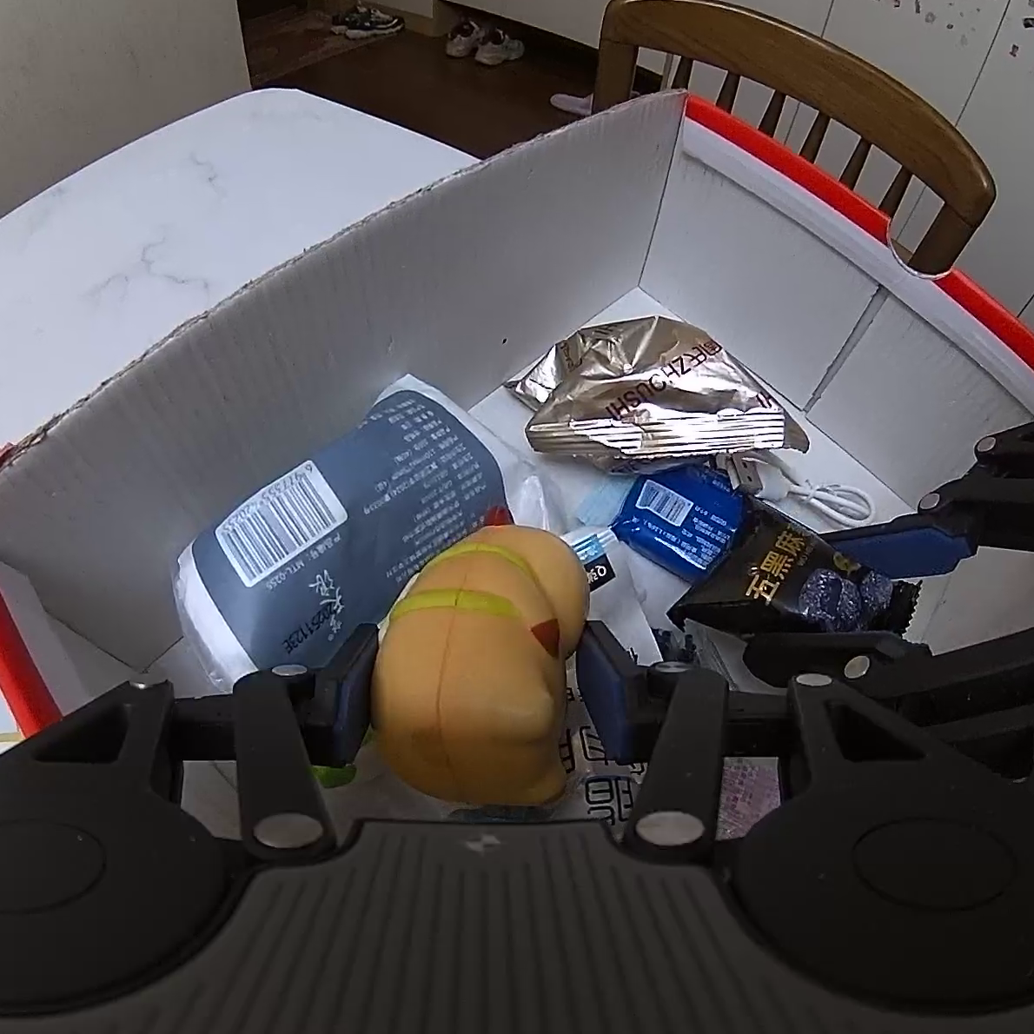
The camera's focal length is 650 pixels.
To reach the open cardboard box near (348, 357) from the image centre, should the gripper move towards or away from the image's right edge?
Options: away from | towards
away from
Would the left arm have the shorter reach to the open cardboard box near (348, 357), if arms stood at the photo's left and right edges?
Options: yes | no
yes
